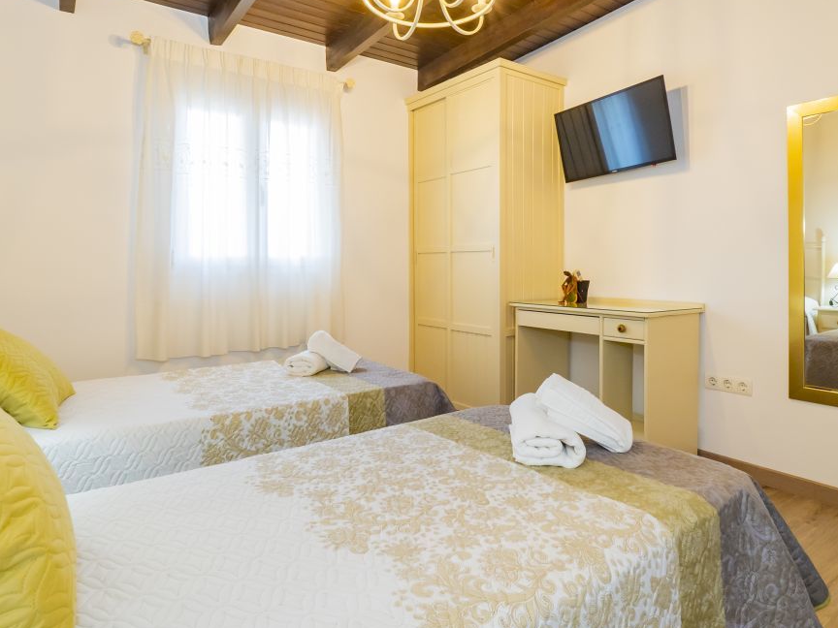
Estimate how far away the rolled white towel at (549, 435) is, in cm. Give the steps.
Endpoints: (510, 439), (582, 440)
Physical span ~ 20.0 cm
Span in the image = sqrt((582 - 510)**2 + (440 - 439)**2) = 72 px
Focal length ~ 560 px
Depth = focal length * physical span / span in the image = 560 * 20.0 / 72 = 155.6 cm
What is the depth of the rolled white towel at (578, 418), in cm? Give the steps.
Endpoints: (537, 389), (633, 441)
Physical span ~ 31.7 cm
Span in the image = sqrt((633 - 537)**2 + (441 - 389)**2) = 109 px
Depth = focal length * physical span / span in the image = 560 * 31.7 / 109 = 162.9 cm
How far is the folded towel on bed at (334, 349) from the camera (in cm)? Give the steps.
Endpoints: (310, 335), (356, 368)
Physical span ~ 28.1 cm
Span in the image = sqrt((356 - 310)**2 + (368 - 335)**2) = 57 px
Depth = focal length * physical span / span in the image = 560 * 28.1 / 57 = 276.1 cm
